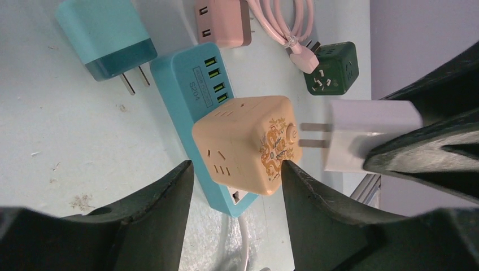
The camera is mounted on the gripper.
In the camera view, does sliding the blue power strip away from the plug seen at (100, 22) mean moving it left or right?
right
Making a two-panel strip of the plug and the blue power strip arranged as they are in the photo, which panel goes on the left, the blue power strip or the plug?
the plug
If this photo were flipped upside down, would the blue power strip appear below the plug?
no
Rejecting the object shown lower in the frame, which of the plug or the blue power strip would be chosen?
the plug
